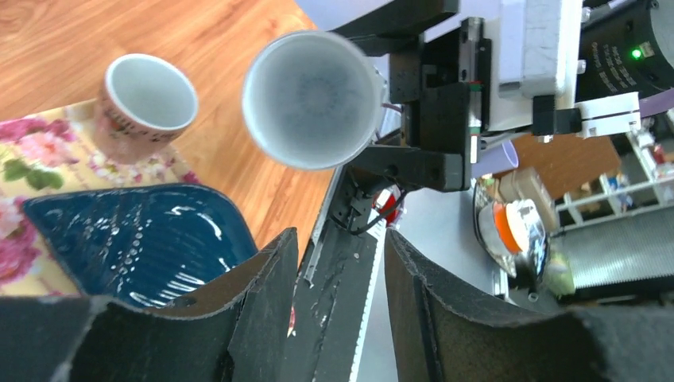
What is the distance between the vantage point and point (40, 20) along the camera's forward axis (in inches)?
12.36

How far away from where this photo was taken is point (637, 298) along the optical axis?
3564mm

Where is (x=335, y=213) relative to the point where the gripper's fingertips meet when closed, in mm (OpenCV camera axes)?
(-9, 11, 349)

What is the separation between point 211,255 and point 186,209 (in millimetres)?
49

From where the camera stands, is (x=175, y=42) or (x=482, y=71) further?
(x=175, y=42)

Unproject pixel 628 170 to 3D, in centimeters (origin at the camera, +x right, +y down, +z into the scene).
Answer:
(326.3, -26.9, 388.7)

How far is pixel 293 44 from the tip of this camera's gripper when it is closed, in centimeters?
9.0

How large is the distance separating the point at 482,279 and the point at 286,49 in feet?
2.468

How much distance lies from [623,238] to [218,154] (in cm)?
468.8

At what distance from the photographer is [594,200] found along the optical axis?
392.3 cm

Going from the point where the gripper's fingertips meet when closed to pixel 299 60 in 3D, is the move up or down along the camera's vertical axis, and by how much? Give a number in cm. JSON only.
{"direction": "up", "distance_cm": 8.2}

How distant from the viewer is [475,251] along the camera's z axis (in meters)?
0.801

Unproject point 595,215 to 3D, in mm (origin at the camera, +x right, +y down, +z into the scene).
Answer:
(2973, 248, 4003)

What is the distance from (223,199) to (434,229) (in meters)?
0.468

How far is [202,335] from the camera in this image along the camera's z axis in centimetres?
4.6

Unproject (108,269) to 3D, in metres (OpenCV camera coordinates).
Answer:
(-0.181, 0.058, 0.262)

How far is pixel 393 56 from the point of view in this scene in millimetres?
254

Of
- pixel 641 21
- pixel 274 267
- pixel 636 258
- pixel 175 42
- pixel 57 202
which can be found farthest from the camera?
pixel 636 258

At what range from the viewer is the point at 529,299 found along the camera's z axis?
1924mm

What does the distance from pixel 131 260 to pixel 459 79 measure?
0.283 m

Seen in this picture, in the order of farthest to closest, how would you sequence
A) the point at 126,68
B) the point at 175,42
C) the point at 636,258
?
the point at 636,258 → the point at 175,42 → the point at 126,68

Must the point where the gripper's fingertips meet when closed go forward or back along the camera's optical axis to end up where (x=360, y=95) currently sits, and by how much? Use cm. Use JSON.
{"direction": "forward", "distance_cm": 2.1}

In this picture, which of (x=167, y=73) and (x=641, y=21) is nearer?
(x=641, y=21)

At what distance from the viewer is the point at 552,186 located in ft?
8.018

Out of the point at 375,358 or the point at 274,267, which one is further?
the point at 375,358

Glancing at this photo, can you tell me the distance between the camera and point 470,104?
0.186m

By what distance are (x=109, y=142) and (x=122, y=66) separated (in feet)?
0.209
